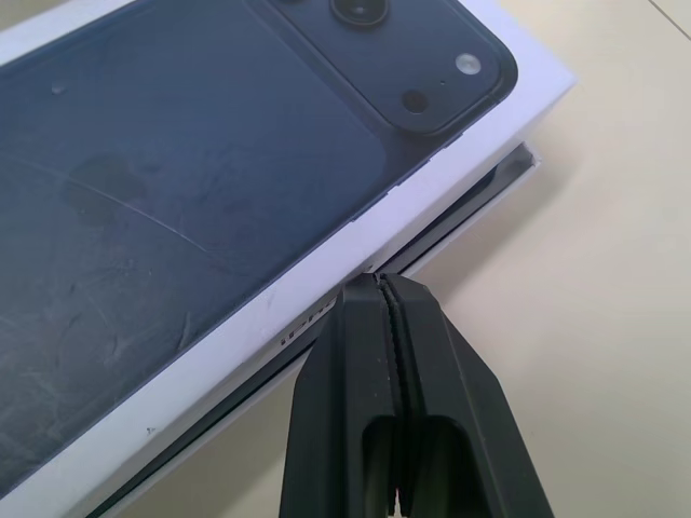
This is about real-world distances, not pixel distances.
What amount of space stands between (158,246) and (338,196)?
4.1 centimetres

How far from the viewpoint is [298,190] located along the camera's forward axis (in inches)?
3.79

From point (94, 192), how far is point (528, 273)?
0.13 metres

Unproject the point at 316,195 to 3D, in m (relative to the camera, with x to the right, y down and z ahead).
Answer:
(-0.005, -0.014, 0.096)

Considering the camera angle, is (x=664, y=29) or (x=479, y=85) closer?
(x=479, y=85)

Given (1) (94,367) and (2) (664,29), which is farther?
(2) (664,29)

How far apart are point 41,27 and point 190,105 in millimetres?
45

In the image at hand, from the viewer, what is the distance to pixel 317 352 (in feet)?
0.24

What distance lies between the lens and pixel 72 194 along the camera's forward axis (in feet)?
0.31

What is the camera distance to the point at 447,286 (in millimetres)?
136

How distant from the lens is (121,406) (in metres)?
0.08

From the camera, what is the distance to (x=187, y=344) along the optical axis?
0.277 feet

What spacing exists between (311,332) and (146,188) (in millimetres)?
50

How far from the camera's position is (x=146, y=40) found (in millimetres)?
107

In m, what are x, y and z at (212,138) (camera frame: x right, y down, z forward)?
(-0.030, -0.028, 0.099)

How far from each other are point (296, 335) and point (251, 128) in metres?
0.05

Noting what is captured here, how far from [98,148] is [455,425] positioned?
0.09 metres

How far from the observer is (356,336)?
0.226ft

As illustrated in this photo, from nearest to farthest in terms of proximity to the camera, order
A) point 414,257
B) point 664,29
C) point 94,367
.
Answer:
point 94,367, point 414,257, point 664,29

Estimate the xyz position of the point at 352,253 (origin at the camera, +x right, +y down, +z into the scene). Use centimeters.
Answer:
(0.3, -0.1, 9.2)

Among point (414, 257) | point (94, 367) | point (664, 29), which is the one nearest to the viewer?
point (94, 367)

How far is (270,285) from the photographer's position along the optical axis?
0.293ft

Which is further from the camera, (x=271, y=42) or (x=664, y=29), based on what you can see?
(x=664, y=29)
